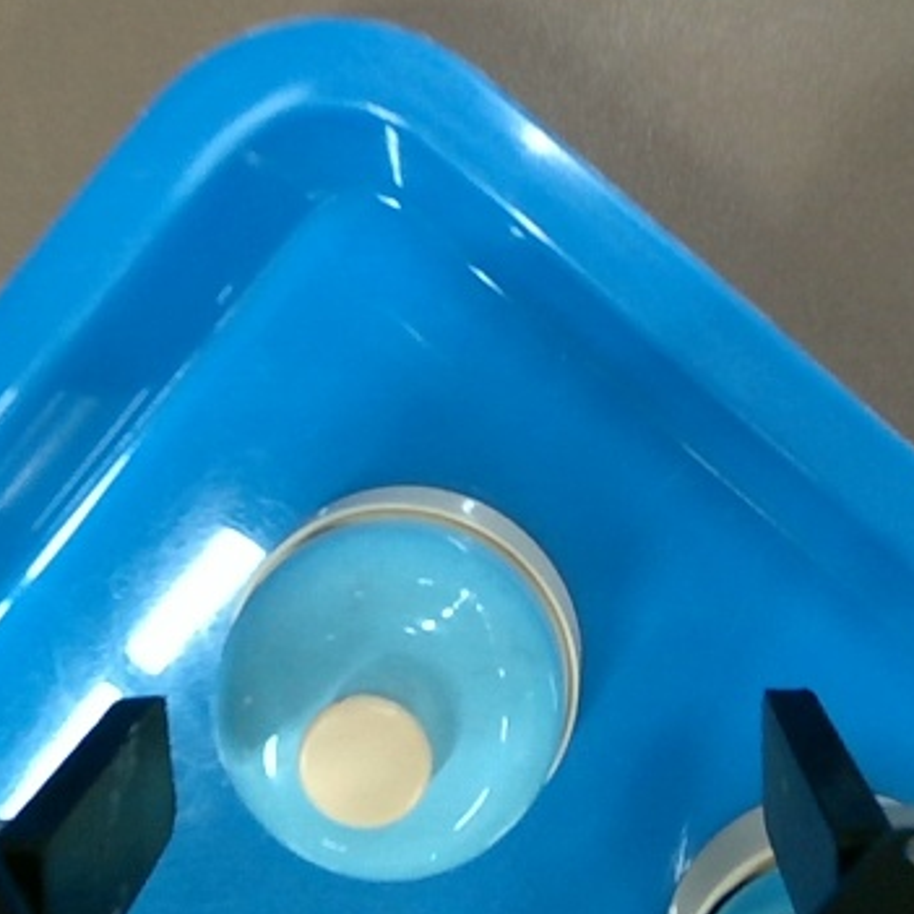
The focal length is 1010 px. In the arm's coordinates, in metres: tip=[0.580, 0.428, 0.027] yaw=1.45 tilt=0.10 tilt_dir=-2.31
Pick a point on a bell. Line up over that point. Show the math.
Bell: pixel (402, 693)
Where the gripper would land: (465, 712)
Offset right in the picture ~ -0.009 m
Offset up in the picture ~ 0.006 m
Picture right, in the arm's axes = (cos(yaw), sin(yaw)) = (cos(1.45), sin(1.45)) = (0.121, 0.993)
Picture up, in the arm's axes = (-sin(yaw), cos(yaw)) = (-0.993, 0.121)
Move = offset right * picture right + offset up * picture up = -0.009 * (0.121, 0.993) + 0.006 * (-0.993, 0.121) = (-0.007, -0.008) m
Target = tip + move = (0.580, 0.428) + (-0.007, -0.008) = (0.573, 0.420) m
Length of the move = sqrt((-0.007)**2 + (-0.008)**2) = 0.011 m
Lined up before moving (within 0.02 m)? 0.011 < 0.02, so yes
